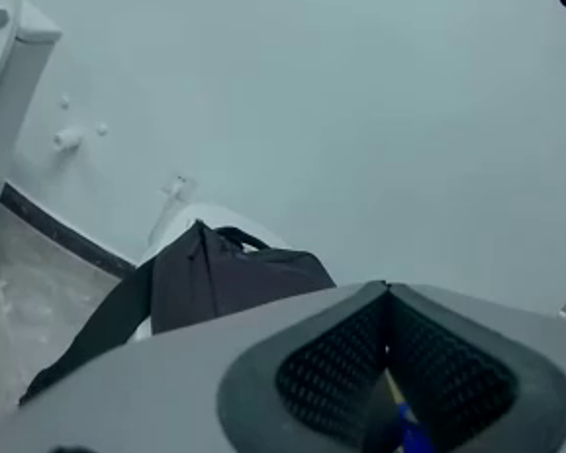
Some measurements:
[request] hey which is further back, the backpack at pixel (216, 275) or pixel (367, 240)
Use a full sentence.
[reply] Of the pair the backpack at pixel (216, 275) and pixel (367, 240), the one farther out is pixel (367, 240).
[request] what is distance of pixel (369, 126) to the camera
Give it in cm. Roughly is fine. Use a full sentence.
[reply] Pixel (369, 126) is at a depth of 85 cm.
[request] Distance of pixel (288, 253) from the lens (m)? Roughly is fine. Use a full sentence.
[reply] In this image, the depth of pixel (288, 253) is roughly 0.60 m.
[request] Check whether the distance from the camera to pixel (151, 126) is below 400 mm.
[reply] No.
